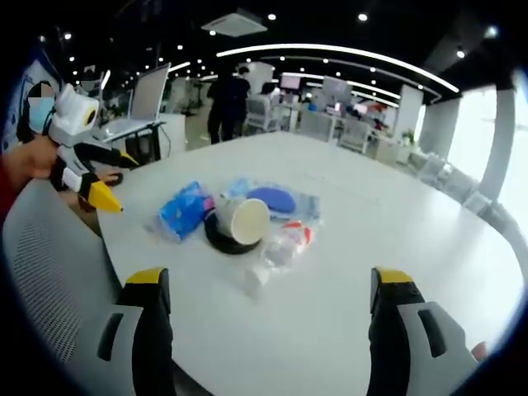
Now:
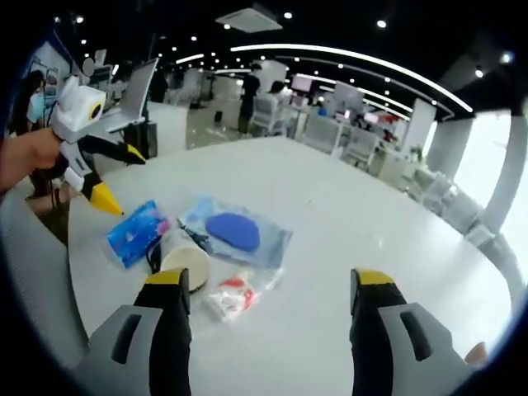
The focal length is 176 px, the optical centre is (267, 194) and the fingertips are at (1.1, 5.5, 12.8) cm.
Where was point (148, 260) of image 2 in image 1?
[204, 228]
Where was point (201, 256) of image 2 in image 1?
[264, 209]
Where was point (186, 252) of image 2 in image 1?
[252, 206]
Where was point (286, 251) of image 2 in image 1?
[318, 211]
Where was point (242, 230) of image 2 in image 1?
[278, 198]
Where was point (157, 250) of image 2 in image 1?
[209, 220]
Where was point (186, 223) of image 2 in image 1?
[230, 198]
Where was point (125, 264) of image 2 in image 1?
[180, 236]
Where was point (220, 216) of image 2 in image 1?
[257, 190]
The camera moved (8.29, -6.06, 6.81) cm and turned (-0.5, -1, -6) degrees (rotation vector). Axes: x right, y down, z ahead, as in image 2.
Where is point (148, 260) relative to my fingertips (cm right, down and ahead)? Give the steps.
Match in image 1: (204, 228)
Lens distortion: too large to triangulate
Depth by eye ≈ 22.8 cm
Right of the camera ≈ -20.0 cm
Down from the camera ≈ 10.9 cm
From the fingertips = (right, down, depth) − fingertips = (-20.0, 10.9, 22.8) − (1.1, 5.5, 12.8) = (-21.1, 5.4, 10.0) cm
Would closing now pinch that exact spot? no
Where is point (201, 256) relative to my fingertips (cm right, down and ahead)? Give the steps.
Match in image 1: (264, 209)
Lens distortion: too large to triangulate
Depth by eye ≈ 20.5 cm
Right of the camera ≈ -8.5 cm
Down from the camera ≈ 7.9 cm
From the fingertips = (right, down, depth) − fingertips = (-8.5, 7.9, 20.5) − (1.1, 5.5, 12.8) = (-9.6, 2.4, 7.7) cm
Would closing now pinch that exact spot? no
